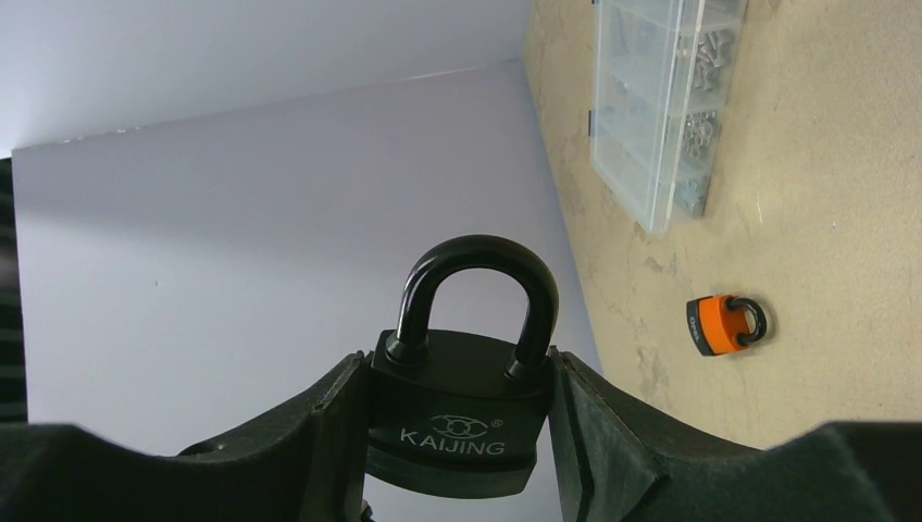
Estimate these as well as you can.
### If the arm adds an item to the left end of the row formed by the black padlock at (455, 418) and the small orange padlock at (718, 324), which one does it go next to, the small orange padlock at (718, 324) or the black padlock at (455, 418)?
The black padlock

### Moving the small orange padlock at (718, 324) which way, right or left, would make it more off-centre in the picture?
Right

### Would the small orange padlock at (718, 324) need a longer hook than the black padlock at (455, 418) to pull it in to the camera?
Yes

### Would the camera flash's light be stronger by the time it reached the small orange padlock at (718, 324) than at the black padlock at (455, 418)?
No

